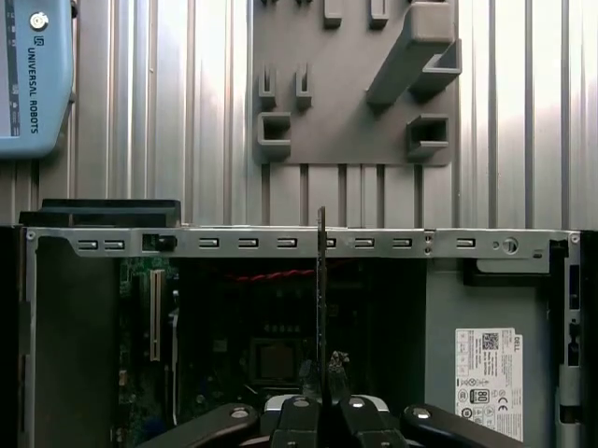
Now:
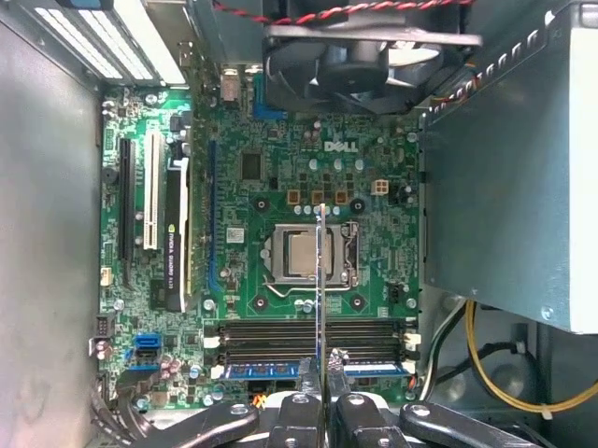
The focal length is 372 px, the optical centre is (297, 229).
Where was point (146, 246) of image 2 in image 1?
[152, 358]
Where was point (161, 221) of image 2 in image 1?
[163, 337]
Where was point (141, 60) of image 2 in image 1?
hidden
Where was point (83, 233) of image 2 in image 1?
[106, 350]
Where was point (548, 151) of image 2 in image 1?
[417, 348]
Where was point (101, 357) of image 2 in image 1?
[119, 440]
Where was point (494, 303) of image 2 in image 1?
hidden
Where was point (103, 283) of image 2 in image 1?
[120, 383]
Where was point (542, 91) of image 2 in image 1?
[416, 303]
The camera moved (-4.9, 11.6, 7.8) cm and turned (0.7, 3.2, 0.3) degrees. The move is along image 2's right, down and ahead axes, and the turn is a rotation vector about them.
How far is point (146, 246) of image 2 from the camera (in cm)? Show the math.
In image 1: (152, 358)
Lens distortion: small
Corrected for the turn = (152, 358) rotated by (-0.7, -3.2, -0.3) degrees = (128, 367)
Parallax in y = 367 - 246 = 121 px
Pixels from centre = 367 - 229 = 138 px
Depth = (focal length * move down - pixels from centre * move ahead) / parallax = (372 * 11.6 - 138 * 7.8) / 121 = (4315.2 - 1076.4) / 121 = 3238.8 / 121 = 26.8 cm
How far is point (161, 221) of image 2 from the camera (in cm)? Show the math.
In image 1: (163, 337)
Lens distortion: small
Corrected for the turn = (163, 337) rotated by (-0.7, -3.2, -0.3) degrees = (139, 345)
Parallax in y = 345 - 221 = 124 px
Pixels from centre = 345 - 229 = 116 px
Depth = (focal length * move down - pixels from centre * move ahead) / parallax = (372 * 11.6 - 116 * 7.8) / 124 = (4315.2 - 904.8) / 124 = 3410.4 / 124 = 27.5 cm
